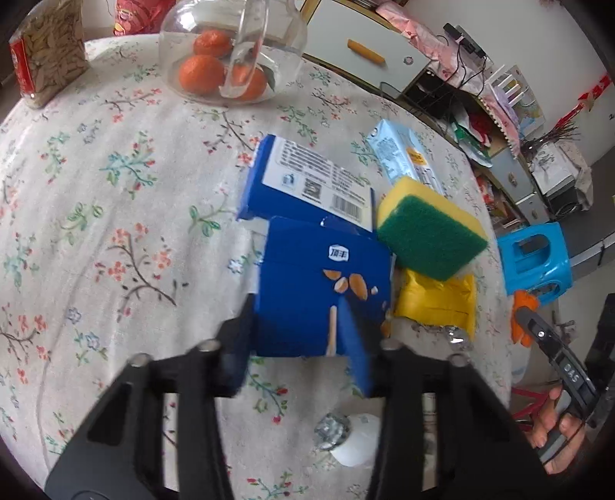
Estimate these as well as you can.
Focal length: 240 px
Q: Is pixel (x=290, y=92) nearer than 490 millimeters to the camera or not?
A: Yes.
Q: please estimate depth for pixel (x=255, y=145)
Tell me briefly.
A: Close to 165 millimeters.
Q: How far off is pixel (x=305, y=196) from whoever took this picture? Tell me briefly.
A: Estimated at 133 millimeters.
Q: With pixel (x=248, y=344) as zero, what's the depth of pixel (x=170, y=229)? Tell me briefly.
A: Roughly 37 millimeters farther from the camera.
